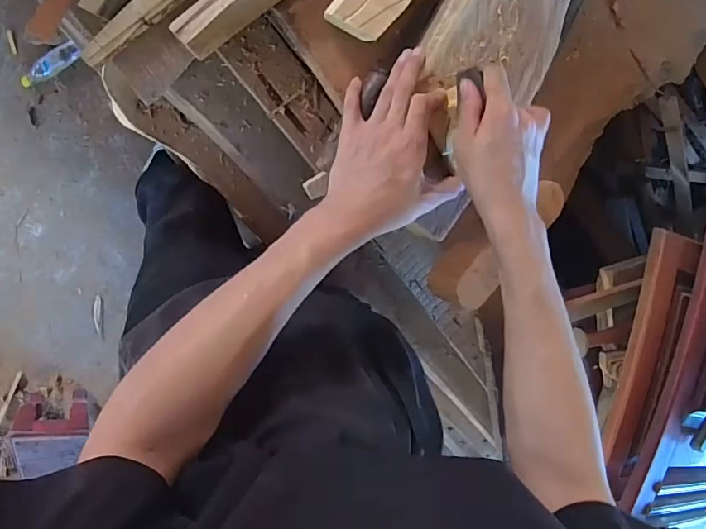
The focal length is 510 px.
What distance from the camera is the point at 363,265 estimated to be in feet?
2.464

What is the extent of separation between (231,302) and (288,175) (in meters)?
0.332

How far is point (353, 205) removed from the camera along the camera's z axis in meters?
0.431

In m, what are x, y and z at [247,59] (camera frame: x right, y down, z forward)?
(-0.116, -0.225, 0.516)

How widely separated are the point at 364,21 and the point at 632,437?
628 mm

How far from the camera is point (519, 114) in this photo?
0.410 metres

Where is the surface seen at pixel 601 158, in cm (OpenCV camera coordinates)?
(47.6, -21.8, 89.1)

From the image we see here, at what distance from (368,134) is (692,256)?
48.0 cm

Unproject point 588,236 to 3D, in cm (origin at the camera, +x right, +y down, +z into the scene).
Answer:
(42.9, -6.1, 86.1)

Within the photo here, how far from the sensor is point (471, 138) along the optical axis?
434 mm

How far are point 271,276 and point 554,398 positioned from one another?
0.258 meters

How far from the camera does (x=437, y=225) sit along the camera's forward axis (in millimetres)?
523

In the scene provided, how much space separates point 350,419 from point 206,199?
1.360ft

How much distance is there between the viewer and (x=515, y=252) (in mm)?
421

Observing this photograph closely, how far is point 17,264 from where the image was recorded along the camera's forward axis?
4.017 feet

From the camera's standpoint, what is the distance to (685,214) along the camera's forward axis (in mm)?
833

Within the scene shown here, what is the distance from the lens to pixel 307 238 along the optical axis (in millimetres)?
419

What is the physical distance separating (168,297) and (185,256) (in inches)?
2.36
